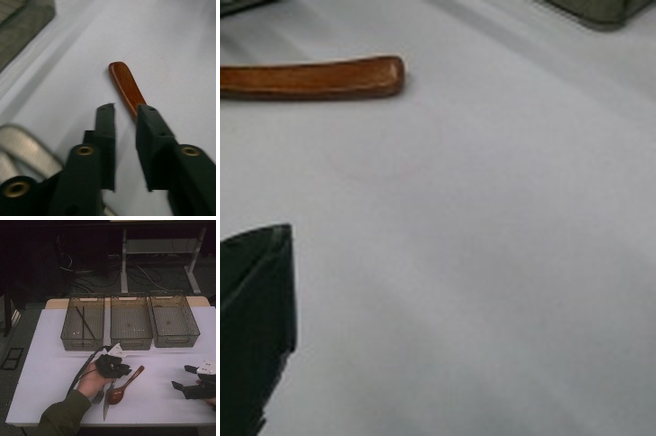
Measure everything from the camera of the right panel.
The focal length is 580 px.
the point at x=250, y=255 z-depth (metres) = 0.080
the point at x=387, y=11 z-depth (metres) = 0.239
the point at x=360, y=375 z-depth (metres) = 0.141
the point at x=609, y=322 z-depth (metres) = 0.146
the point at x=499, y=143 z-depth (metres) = 0.188
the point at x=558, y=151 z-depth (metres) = 0.184
